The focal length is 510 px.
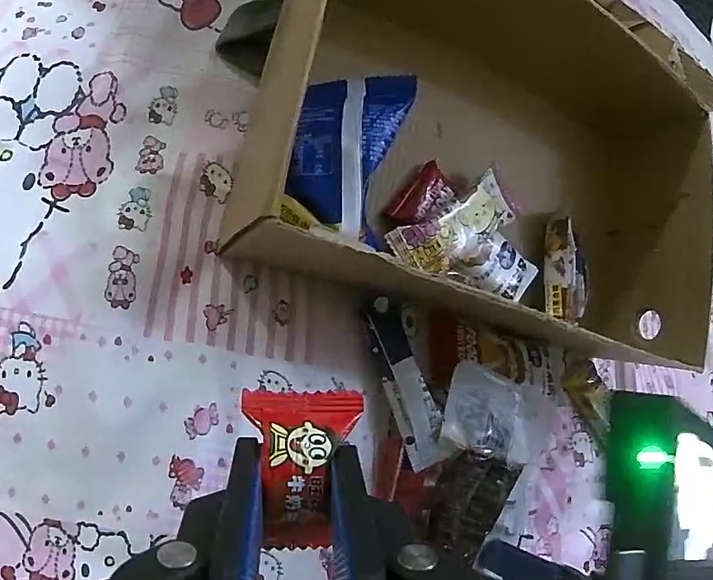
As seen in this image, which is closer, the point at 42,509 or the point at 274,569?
the point at 42,509

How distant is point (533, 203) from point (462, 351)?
0.125m

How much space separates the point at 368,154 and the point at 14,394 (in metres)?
0.190

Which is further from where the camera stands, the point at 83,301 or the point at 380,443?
the point at 380,443

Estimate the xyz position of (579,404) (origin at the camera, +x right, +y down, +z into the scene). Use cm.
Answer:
(15.5, 7.5, 32.0)

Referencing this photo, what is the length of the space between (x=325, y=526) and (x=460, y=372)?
171mm

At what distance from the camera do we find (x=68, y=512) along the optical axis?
168 mm

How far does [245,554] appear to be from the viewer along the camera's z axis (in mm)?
73

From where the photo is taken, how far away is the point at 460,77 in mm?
313

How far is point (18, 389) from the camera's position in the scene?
6.80 inches

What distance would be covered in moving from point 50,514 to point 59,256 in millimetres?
113

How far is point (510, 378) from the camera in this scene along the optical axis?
0.925 feet

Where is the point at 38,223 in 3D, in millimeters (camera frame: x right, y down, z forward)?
(-143, -33, 197)

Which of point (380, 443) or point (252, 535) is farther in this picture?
point (380, 443)

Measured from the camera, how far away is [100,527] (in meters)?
0.172

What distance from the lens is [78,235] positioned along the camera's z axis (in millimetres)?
205

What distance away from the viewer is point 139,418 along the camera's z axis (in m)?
0.194
